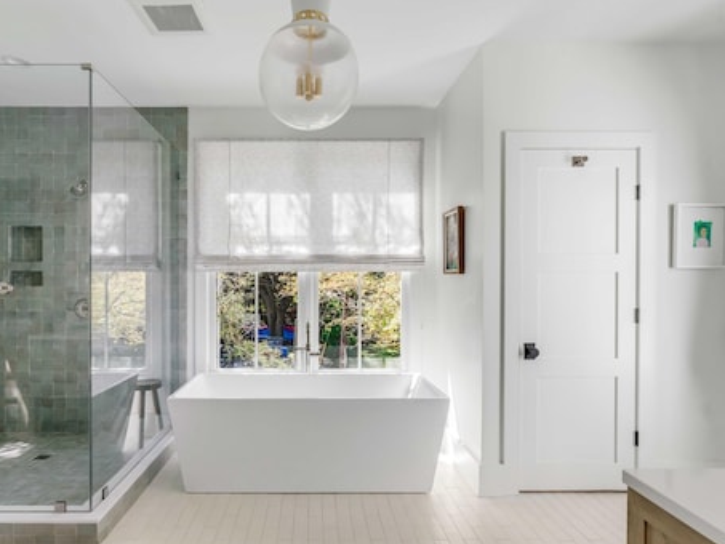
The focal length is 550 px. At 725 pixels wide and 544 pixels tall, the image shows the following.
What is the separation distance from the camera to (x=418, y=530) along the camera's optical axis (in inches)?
115

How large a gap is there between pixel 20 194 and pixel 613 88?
12.6 ft

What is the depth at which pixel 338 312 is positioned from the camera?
4.59m

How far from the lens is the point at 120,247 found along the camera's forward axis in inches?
129

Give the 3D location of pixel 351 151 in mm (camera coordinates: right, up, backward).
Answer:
(-102, 978, -4520)

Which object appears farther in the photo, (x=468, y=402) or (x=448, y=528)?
(x=468, y=402)

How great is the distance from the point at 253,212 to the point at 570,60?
2.45 meters

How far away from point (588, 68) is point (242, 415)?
9.73 feet

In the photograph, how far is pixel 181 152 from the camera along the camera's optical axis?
4429mm

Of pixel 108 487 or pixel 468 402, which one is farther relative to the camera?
pixel 468 402

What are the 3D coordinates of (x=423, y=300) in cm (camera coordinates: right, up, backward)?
(49, -23, -461)

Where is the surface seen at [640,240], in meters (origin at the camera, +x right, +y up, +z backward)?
(1.68, 0.19, -3.56)

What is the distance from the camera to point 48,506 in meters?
2.72

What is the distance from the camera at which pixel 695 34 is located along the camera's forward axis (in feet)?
11.5

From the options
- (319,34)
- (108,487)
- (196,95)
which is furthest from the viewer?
(196,95)

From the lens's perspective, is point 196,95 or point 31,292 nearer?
point 31,292

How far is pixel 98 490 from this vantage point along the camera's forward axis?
2852 mm

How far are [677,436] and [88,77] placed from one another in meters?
4.07

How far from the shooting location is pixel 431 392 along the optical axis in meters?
3.66

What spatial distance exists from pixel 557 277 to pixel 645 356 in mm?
717

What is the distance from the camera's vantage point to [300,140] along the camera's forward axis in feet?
14.7

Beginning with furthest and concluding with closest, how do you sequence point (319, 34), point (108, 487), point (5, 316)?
point (5, 316), point (108, 487), point (319, 34)

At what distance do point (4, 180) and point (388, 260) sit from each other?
2.84 m
